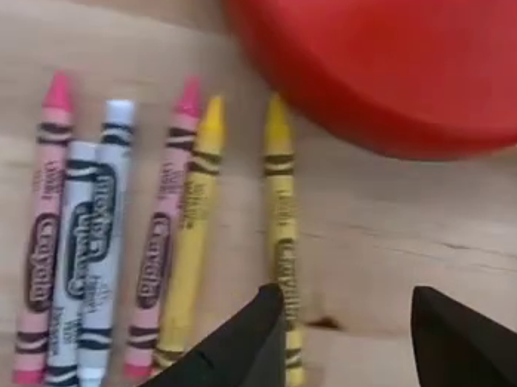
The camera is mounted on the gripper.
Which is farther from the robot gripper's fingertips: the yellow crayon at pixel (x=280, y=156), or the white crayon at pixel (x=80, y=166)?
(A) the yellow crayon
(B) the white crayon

(B)

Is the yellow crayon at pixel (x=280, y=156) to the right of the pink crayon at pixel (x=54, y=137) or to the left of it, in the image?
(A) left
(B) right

(B)

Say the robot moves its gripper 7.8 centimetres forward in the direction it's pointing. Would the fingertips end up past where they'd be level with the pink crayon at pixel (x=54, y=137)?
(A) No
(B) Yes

(B)

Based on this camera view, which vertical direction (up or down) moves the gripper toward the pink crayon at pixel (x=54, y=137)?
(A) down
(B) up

(B)

